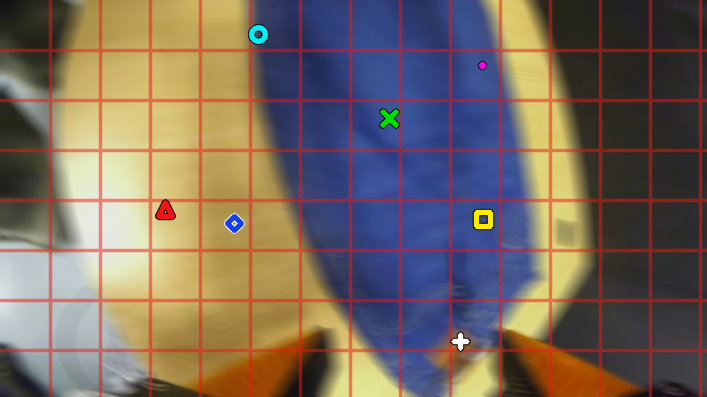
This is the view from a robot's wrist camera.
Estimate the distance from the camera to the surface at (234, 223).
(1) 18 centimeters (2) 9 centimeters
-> (1) 18 centimeters
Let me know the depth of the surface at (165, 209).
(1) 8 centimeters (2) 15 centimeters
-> (2) 15 centimeters
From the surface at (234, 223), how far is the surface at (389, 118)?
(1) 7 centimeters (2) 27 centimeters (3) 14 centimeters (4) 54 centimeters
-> (3) 14 centimeters
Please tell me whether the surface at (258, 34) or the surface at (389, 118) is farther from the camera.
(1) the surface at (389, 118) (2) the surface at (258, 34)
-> (1) the surface at (389, 118)
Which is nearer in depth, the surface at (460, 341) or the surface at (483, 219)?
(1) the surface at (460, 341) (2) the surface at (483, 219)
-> (1) the surface at (460, 341)
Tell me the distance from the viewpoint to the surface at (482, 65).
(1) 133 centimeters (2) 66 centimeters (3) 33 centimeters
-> (3) 33 centimeters
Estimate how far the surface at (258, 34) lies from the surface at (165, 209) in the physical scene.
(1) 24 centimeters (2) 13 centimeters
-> (2) 13 centimeters
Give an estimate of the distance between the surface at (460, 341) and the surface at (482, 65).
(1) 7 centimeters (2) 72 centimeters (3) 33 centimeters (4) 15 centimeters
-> (3) 33 centimeters
